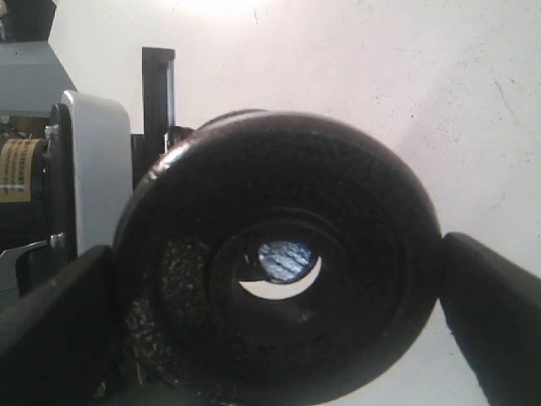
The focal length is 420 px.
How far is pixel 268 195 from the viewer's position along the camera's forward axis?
9.7 centimetres

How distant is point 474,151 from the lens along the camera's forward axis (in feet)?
1.010

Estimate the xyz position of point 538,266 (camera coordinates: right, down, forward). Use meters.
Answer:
(0.176, 0.054, 0.275)

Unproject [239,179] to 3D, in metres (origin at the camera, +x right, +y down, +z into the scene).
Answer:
(-0.007, -0.001, 0.096)

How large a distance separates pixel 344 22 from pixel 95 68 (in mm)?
543

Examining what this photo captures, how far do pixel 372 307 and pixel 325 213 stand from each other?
2.7cm

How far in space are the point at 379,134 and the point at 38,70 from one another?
1220mm

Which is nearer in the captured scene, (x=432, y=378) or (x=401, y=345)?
(x=401, y=345)

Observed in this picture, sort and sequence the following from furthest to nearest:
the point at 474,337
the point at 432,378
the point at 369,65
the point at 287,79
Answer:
1. the point at 287,79
2. the point at 369,65
3. the point at 432,378
4. the point at 474,337

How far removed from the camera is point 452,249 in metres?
0.101

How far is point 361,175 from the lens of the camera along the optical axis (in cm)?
9.7

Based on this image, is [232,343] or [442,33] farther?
[442,33]

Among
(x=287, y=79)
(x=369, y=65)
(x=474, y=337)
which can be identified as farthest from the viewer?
(x=287, y=79)

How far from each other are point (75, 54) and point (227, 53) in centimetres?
48.5

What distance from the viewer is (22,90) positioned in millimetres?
1282

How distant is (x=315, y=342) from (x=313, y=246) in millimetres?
25

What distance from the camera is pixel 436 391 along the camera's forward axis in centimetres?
31.0

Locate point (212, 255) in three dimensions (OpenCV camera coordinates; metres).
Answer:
(-0.014, 0.017, 0.099)

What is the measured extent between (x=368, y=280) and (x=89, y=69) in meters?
0.816

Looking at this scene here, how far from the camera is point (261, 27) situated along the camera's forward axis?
1.561ft

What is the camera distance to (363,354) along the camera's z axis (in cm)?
10.5

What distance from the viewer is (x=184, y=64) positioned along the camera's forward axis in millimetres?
576

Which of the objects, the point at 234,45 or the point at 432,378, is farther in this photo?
the point at 234,45
